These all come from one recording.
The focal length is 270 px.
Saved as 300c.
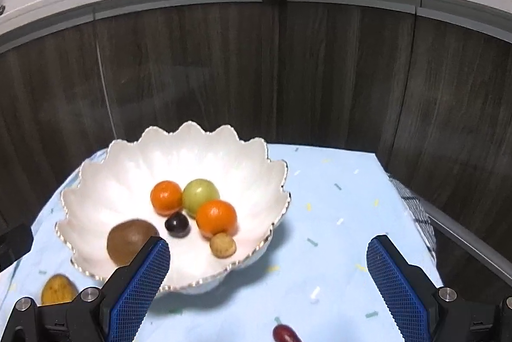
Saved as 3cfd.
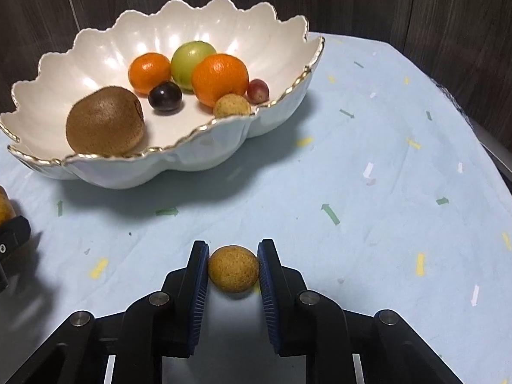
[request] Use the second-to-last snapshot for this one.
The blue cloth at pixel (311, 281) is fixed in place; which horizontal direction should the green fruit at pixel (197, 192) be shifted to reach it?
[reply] Right.
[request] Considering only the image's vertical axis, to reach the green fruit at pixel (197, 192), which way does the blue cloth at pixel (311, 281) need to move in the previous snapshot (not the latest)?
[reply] Up.
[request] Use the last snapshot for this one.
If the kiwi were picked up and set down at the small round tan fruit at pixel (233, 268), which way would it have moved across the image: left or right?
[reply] Right.
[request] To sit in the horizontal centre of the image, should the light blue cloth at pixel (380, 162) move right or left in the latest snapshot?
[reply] Left.
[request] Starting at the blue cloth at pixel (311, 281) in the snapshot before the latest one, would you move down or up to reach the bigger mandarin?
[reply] Up.
